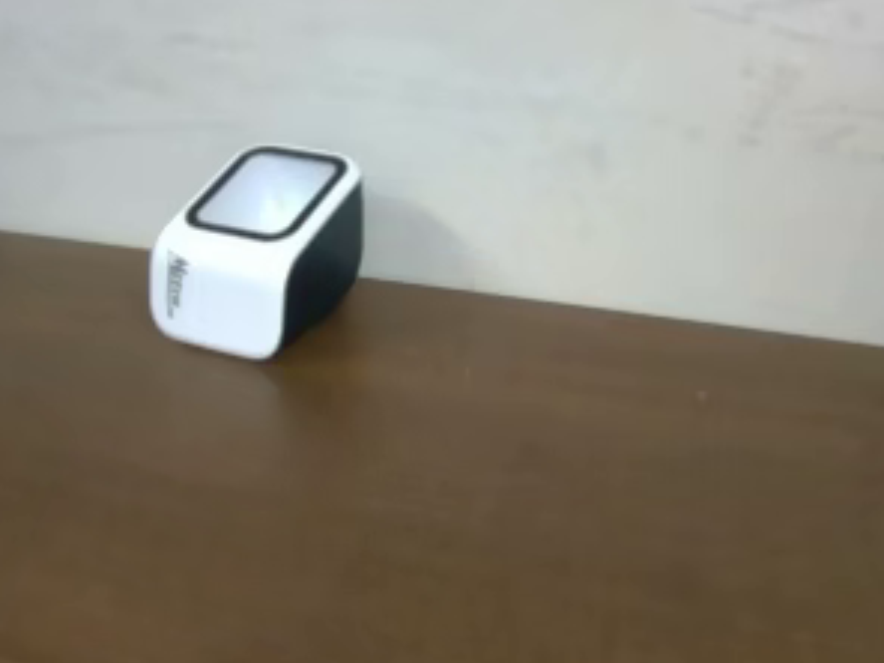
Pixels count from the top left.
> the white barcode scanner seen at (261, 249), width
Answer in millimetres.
123 millimeters.
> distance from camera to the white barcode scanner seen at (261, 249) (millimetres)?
529 millimeters.
